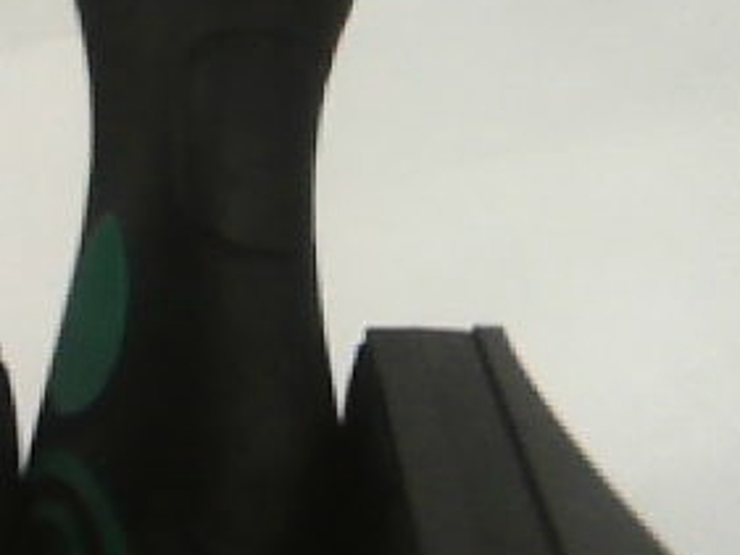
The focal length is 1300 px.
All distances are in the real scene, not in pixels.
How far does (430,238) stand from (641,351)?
121mm

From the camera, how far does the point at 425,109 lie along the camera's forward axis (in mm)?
798

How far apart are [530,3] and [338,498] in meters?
0.818

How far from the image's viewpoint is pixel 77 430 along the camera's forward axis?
10.3 centimetres

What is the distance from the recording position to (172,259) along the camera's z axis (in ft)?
0.345

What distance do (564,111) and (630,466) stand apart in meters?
0.266

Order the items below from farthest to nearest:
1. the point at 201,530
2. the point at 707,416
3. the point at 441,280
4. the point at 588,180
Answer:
the point at 588,180
the point at 441,280
the point at 707,416
the point at 201,530

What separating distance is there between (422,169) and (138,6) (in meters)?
0.648

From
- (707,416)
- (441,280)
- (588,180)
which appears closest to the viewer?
(707,416)

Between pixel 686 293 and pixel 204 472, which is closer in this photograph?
pixel 204 472

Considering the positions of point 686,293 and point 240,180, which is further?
point 686,293

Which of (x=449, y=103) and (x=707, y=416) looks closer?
(x=707, y=416)

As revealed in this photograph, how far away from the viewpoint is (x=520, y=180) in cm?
75.0

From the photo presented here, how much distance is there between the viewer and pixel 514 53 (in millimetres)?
846

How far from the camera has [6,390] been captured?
4.17 inches

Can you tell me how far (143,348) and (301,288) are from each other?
0.58 inches

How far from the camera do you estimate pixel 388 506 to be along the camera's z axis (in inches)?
3.69

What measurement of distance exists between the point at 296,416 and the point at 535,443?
0.019 metres

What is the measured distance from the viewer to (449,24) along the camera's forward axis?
86.8 centimetres

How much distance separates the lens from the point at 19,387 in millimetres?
605

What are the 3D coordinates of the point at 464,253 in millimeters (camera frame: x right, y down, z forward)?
(49, -13, 703)

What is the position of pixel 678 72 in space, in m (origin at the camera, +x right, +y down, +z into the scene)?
(0.190, -0.129, 0.835)

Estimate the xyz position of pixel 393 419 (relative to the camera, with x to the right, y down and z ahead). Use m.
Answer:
(0.002, 0.010, 0.097)
